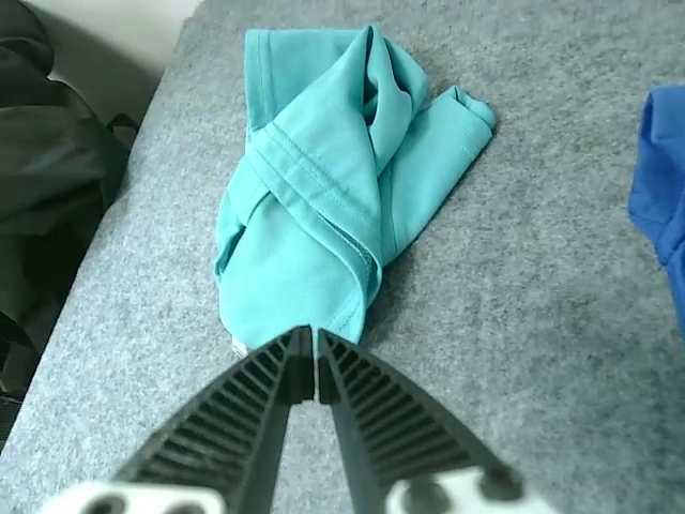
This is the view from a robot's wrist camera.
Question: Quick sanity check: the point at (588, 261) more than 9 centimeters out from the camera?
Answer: yes

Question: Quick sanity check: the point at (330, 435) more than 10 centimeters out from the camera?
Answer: yes

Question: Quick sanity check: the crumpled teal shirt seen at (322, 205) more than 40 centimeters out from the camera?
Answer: no

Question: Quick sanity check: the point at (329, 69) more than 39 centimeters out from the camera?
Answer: no

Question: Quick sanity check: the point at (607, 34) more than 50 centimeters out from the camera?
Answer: no

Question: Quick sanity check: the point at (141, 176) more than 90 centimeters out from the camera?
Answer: no

